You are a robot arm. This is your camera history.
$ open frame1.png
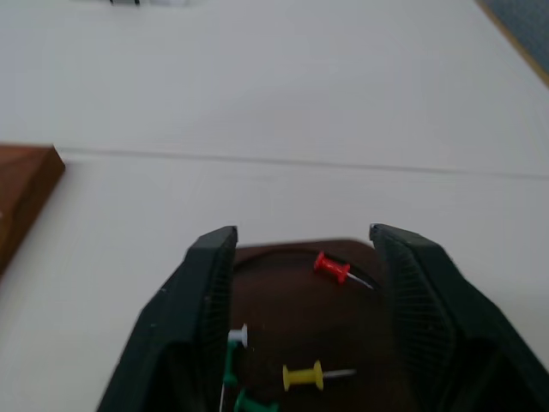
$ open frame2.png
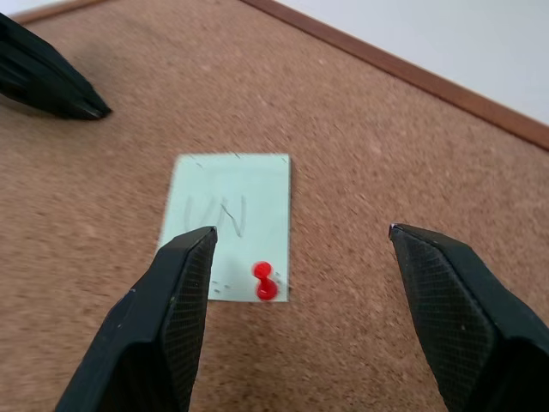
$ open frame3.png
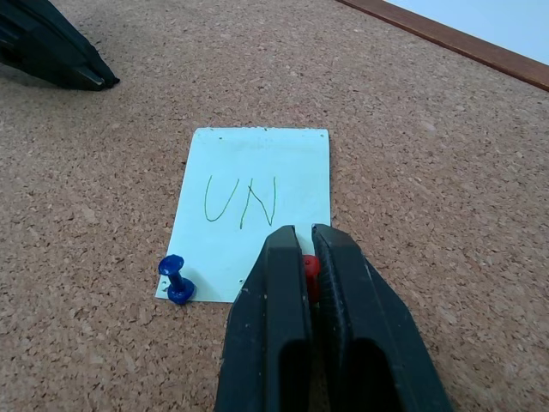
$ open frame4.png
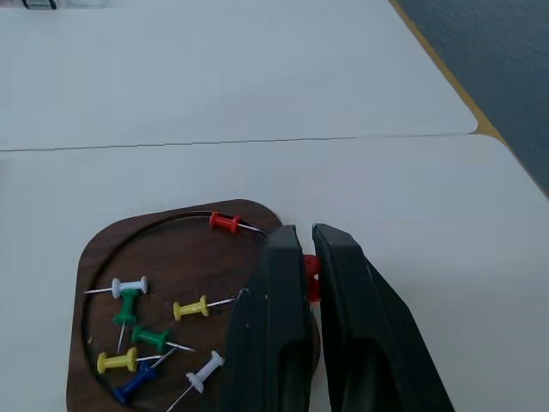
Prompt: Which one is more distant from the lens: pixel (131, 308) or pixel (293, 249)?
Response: Pixel (131, 308).

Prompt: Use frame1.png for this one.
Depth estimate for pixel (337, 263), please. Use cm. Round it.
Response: Around 15 centimetres.

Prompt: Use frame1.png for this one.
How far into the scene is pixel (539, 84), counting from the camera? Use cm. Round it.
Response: Around 27 centimetres.

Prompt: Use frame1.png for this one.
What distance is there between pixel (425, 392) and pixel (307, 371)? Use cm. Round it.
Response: Around 6 centimetres.

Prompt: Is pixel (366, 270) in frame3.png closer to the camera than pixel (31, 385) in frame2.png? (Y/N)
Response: Y.

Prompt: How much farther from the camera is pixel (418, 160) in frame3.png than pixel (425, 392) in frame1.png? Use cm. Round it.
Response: 6 centimetres.

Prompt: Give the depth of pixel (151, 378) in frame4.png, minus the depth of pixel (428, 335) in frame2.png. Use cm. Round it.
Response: 6 centimetres.

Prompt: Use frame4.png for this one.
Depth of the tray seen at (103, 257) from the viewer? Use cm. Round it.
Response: Around 17 centimetres.

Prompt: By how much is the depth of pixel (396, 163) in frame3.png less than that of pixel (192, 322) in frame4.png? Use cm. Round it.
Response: 3 centimetres.

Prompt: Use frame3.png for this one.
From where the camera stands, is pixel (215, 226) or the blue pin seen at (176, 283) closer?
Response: The blue pin seen at (176, 283).

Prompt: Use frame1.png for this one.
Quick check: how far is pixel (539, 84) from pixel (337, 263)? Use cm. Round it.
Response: Around 26 centimetres.

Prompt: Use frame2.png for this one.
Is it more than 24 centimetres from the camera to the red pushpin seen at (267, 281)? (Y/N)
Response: N.

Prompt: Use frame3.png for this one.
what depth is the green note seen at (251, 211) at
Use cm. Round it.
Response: Around 11 centimetres.

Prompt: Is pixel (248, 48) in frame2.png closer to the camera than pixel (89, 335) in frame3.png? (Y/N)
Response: N.

